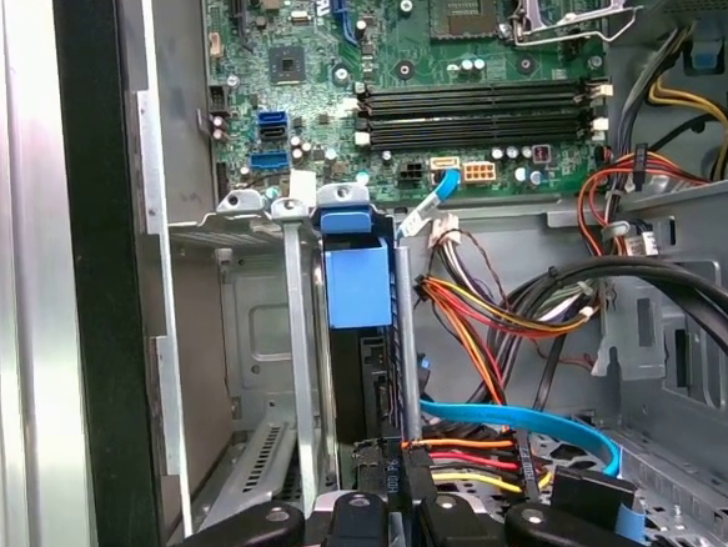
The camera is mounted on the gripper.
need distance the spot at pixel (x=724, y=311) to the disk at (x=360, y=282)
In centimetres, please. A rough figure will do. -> ~16 centimetres
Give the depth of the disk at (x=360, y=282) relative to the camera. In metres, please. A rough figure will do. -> ~0.17 metres
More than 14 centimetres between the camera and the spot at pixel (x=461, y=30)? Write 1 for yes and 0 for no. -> 1
